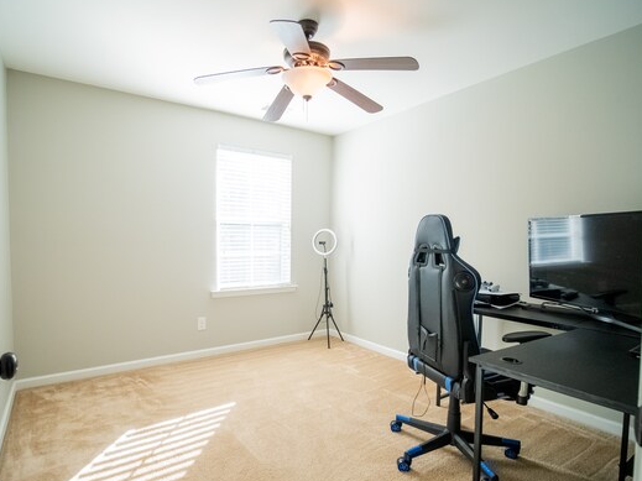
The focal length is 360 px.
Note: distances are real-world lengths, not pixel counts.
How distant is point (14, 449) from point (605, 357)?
3111mm

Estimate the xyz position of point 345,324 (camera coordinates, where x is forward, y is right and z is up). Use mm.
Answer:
(4551, 304, -1074)

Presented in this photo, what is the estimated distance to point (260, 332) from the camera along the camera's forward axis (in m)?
4.17

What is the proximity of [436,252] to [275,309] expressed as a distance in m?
2.74

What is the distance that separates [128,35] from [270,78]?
3.57 feet

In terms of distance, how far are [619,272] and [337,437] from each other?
6.28 feet

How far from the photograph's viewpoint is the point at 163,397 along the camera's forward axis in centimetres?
275

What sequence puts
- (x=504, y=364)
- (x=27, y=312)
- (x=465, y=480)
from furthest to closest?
1. (x=27, y=312)
2. (x=465, y=480)
3. (x=504, y=364)

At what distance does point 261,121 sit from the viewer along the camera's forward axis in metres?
4.19

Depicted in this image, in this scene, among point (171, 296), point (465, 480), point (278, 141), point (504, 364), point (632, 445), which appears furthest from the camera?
point (278, 141)

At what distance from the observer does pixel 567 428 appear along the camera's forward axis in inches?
98.3

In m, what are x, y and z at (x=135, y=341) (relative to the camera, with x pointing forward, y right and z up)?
(3.33, -1.79, -0.98)

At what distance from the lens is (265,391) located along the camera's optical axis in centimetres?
292

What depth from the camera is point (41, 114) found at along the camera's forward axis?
294cm

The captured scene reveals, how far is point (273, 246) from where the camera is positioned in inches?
170

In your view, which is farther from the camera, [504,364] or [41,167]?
[41,167]

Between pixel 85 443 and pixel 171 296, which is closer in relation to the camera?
pixel 85 443

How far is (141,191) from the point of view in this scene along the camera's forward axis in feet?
11.2

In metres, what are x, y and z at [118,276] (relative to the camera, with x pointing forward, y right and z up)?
(3.27, -1.91, -0.34)

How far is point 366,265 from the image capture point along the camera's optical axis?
4277 millimetres

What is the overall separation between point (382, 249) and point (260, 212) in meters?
1.46

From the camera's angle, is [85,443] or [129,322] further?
[129,322]

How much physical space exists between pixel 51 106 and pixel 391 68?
2.79m
